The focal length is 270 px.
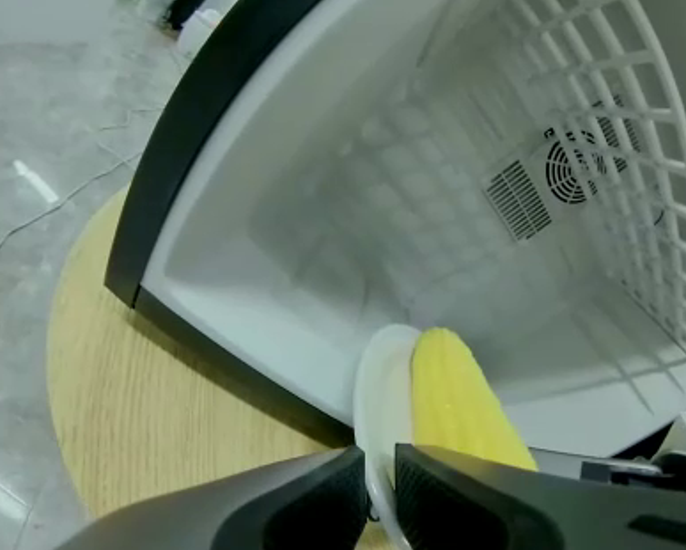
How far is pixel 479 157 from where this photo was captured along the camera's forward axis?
249 millimetres

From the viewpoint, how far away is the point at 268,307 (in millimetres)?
155

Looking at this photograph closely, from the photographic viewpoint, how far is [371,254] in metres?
0.312

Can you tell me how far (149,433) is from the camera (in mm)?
111

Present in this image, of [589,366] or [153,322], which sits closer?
[153,322]

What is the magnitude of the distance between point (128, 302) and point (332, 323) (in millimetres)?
125

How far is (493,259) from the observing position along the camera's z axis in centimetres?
29.6

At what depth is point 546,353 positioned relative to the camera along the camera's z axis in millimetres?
280

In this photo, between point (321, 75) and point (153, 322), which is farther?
point (153, 322)

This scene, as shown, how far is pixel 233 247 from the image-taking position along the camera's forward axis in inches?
6.20

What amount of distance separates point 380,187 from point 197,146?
0.718ft

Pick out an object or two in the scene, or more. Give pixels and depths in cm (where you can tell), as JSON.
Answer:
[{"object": "white wire rack", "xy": [639, 132]}, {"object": "fan vent", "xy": [566, 164], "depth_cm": 21.9}]

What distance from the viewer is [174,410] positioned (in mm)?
128

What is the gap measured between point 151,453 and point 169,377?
0.148 ft

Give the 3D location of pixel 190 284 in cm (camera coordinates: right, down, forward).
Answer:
(-7.5, 0.3, 12.5)

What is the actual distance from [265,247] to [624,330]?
0.388 metres

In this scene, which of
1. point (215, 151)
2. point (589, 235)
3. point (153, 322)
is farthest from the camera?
point (589, 235)

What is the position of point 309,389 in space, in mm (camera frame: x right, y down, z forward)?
(-20, 62, 139)
